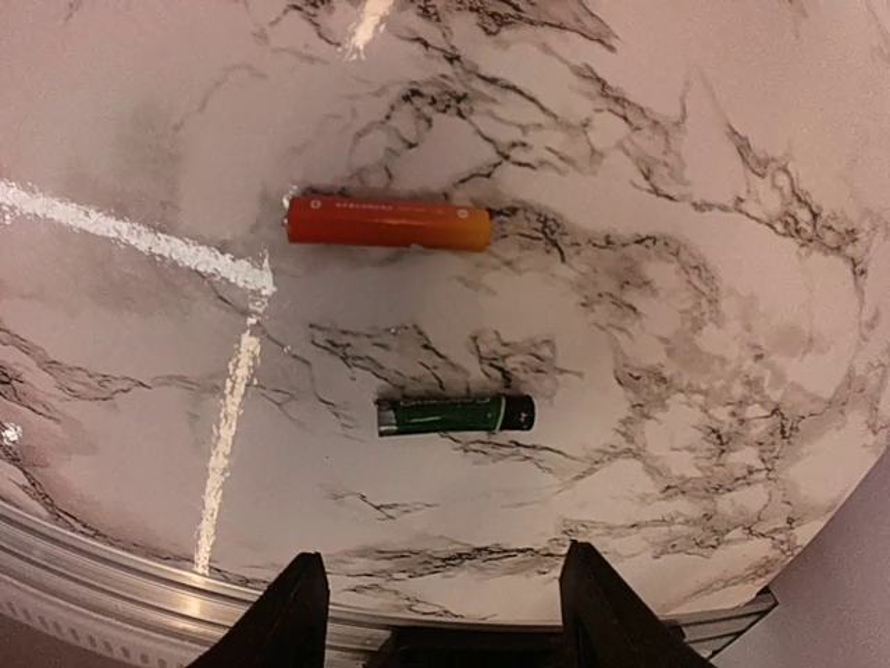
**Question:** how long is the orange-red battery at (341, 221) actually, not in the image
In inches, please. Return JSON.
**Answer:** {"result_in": 1.7}

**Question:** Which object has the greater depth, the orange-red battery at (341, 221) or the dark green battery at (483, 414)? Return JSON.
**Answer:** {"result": "dark green battery"}

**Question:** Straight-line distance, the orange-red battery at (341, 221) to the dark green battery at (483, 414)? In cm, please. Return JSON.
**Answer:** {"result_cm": 6.1}

